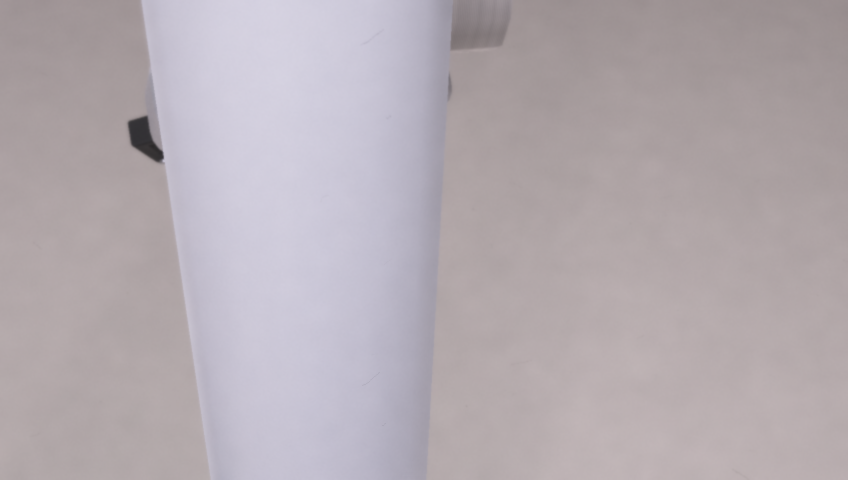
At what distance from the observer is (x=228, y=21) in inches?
7.76

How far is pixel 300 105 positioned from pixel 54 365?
727mm

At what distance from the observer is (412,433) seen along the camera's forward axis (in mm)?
288

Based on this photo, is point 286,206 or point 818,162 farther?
point 818,162

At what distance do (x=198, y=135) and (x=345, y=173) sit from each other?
0.028m

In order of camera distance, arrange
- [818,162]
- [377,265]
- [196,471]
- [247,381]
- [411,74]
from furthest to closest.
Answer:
[818,162] → [196,471] → [247,381] → [377,265] → [411,74]

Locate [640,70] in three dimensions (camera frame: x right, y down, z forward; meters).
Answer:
(0.263, -0.206, 1.419)

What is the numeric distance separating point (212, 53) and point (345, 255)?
5.1cm

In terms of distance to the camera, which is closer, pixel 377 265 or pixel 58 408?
pixel 377 265

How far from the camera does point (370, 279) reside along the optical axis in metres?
0.240

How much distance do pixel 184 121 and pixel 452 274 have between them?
776 millimetres

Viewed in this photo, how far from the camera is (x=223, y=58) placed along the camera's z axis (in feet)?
0.664

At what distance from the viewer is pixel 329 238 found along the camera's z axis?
0.229m

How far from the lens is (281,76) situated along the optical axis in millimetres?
203

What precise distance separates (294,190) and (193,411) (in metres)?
0.635

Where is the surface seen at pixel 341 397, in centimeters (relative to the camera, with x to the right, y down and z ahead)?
(-1.8, 3.5, 26.1)

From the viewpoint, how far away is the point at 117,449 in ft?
2.586

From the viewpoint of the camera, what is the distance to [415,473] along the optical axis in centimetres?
30.3

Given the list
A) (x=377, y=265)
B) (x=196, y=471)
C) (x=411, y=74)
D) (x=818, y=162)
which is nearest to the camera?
(x=411, y=74)

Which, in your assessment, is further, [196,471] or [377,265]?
[196,471]

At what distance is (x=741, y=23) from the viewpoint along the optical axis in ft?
5.165

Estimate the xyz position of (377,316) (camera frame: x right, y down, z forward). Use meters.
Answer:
(-0.010, 0.016, 0.249)

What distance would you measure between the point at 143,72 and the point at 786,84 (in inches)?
30.40
